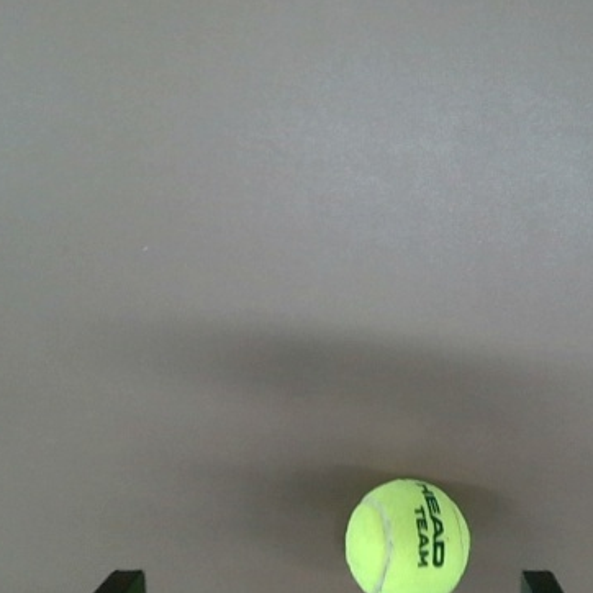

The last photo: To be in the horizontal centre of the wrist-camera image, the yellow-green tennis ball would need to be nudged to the left.
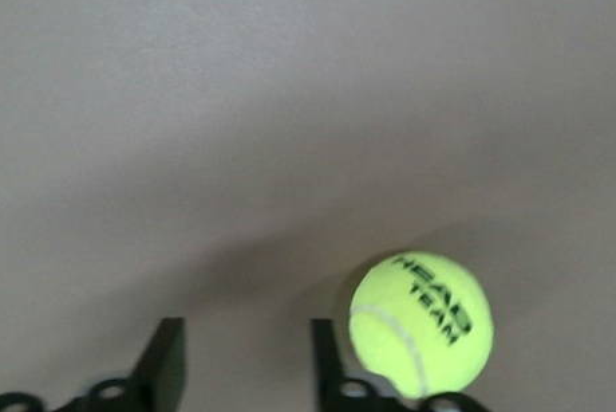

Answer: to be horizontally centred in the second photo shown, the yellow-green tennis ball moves left.
